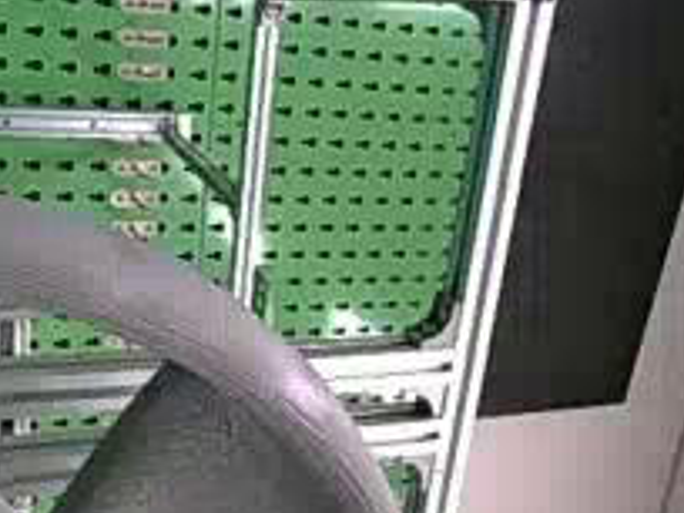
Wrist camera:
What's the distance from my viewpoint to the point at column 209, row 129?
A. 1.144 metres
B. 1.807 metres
A
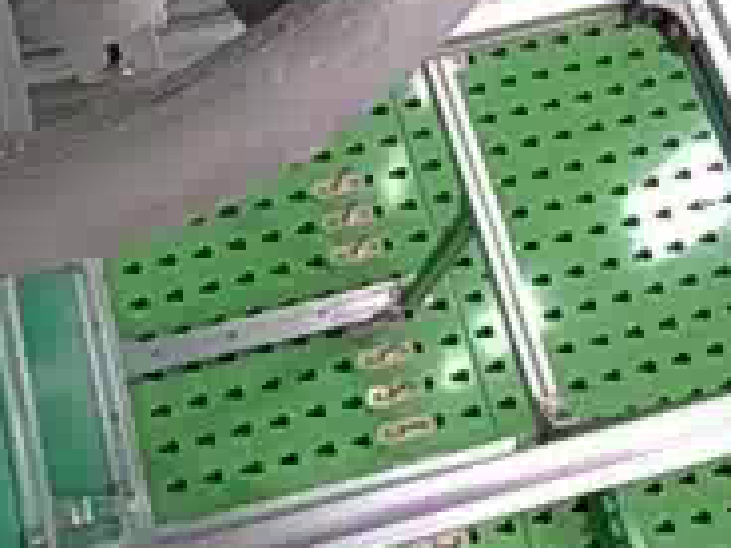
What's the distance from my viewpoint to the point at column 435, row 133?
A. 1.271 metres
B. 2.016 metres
A
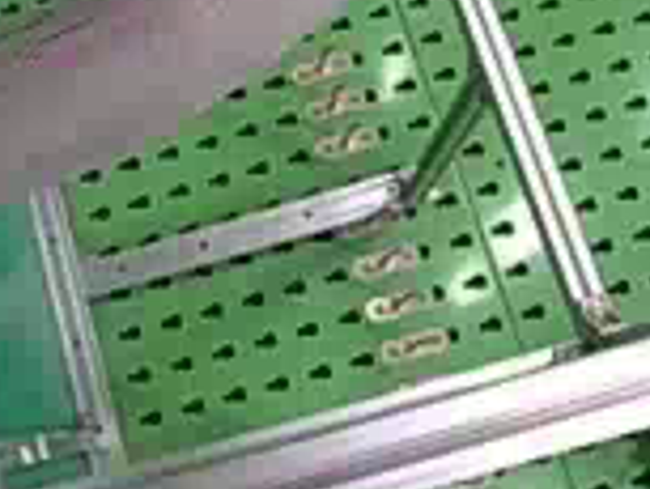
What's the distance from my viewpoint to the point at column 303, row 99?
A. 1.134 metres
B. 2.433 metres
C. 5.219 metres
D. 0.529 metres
A
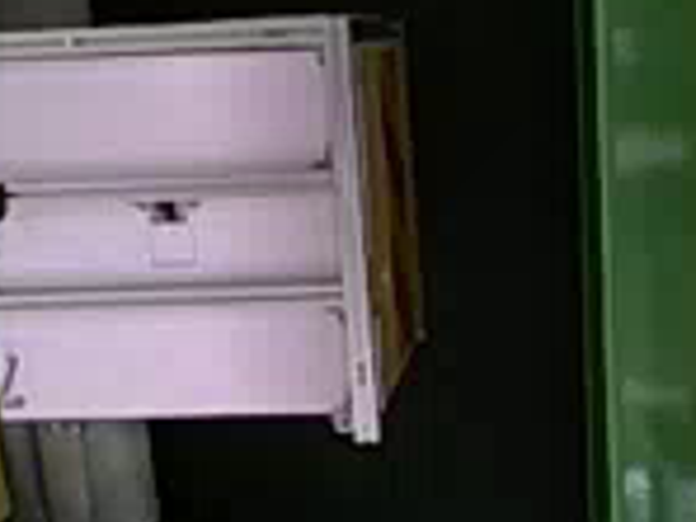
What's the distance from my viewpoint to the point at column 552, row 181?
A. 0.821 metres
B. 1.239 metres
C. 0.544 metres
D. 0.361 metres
B
